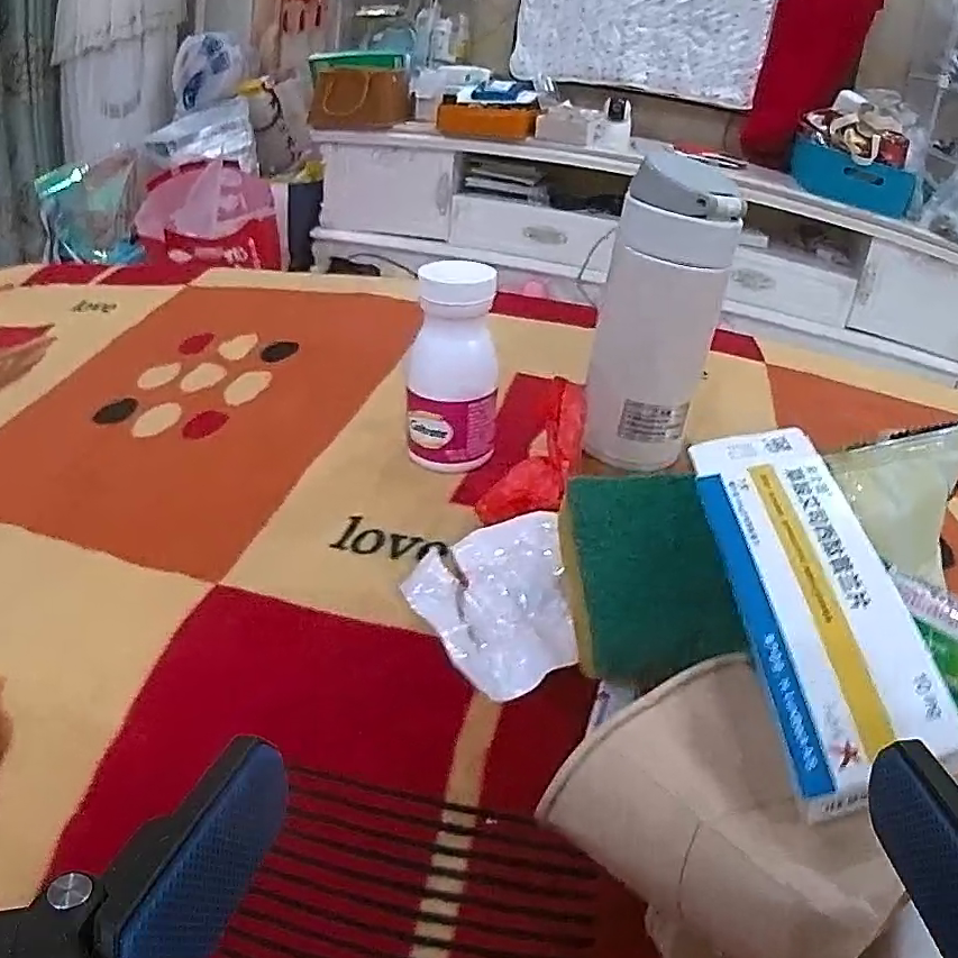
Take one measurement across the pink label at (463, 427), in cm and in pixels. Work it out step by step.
Real size ~ 4.6 cm
Opposite edges: (408, 426), (493, 429)
Size in the image = sqrt((493 - 408)**2 + (429 - 426)**2) = 85 px
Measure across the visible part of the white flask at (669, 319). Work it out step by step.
Real size ~ 6.1 cm
Opposite edges: (601, 301), (714, 331)
Size in the image = sqrt((714 - 601)**2 + (331 - 301)**2) = 117 px
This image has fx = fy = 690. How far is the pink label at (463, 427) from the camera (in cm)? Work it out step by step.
Depth = focal length * real size / size in the image = 690 * 4.6 / 85 = 37.3 cm
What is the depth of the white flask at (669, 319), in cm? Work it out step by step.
Depth = focal length * real size / size in the image = 690 * 6.1 / 117 = 36.0 cm
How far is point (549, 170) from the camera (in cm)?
168.2
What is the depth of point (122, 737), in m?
0.216
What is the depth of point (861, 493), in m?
0.247
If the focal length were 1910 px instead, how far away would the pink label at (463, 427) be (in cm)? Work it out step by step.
Depth = focal length * real size / size in the image = 1910 * 4.6 / 85 = 103.4 cm
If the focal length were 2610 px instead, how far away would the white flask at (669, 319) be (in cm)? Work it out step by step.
Depth = focal length * real size / size in the image = 2610 * 6.1 / 117 = 136.1 cm
